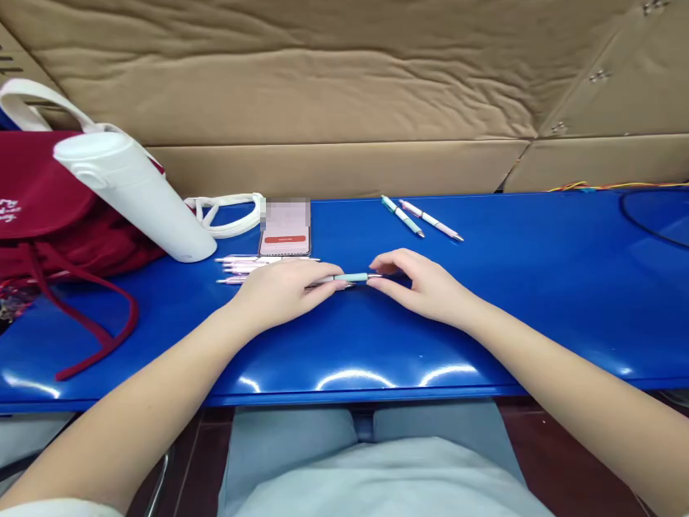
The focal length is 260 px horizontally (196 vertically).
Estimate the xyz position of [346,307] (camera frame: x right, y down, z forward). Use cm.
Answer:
(0.2, 7.4, 30.2)

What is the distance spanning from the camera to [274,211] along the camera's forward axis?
0.45 m

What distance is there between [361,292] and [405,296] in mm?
60

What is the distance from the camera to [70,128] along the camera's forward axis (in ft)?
1.08

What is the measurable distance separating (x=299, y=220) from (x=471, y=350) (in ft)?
1.09

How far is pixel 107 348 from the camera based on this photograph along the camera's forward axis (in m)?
0.28

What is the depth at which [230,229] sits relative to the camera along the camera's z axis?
16.12 inches

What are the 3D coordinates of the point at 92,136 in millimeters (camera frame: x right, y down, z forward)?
(-226, -145, 215)

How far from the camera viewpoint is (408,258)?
10.98 inches

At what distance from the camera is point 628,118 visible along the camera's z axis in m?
0.41

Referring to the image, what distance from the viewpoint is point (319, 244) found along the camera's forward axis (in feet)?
1.30

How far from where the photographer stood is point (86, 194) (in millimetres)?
258

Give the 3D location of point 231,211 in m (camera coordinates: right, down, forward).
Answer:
(-0.215, -0.117, 0.477)

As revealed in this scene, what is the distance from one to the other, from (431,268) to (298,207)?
282 mm

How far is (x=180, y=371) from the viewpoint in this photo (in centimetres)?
21.3
